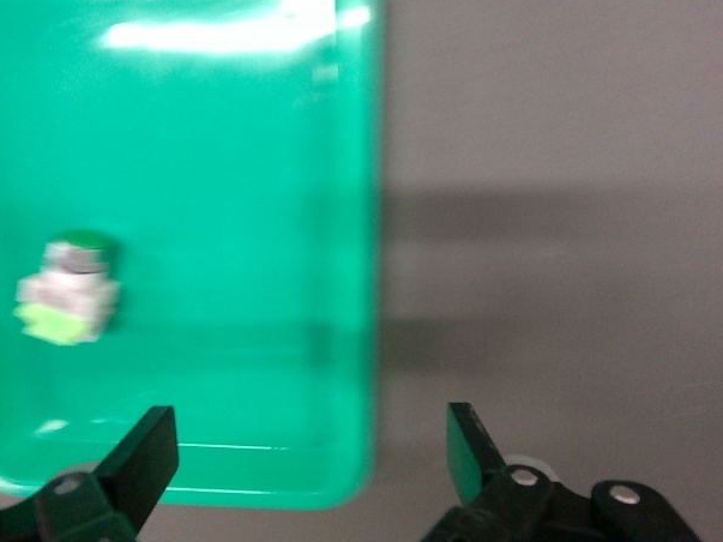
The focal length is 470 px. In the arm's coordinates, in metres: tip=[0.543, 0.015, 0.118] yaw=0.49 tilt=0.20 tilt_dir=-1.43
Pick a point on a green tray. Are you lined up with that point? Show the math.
Green tray: pixel (184, 113)
Spot straight below the gripper: (336, 322)
Gap right in the picture ≈ -0.083 m
Gap up in the picture ≈ 0.114 m
Picture right, in the arm's axes = (cos(yaw), sin(yaw)) = (cos(0.49), sin(0.49)) = (0.882, 0.471)
Picture up, in the arm's axes = (-sin(yaw), cos(yaw)) = (-0.471, 0.882)
Move = gap right * picture right + gap up * picture up = -0.083 * (0.882, 0.471) + 0.114 * (-0.471, 0.882) = (-0.127, 0.061) m
New position = tip + move = (0.543, 0.015) + (-0.127, 0.061) = (0.416, 0.076) m
Length of the move = sqrt((-0.127)^2 + 0.061^2) = 0.141 m
Lined up (within 0.02 m)? 0.141 >= 0.02, so no
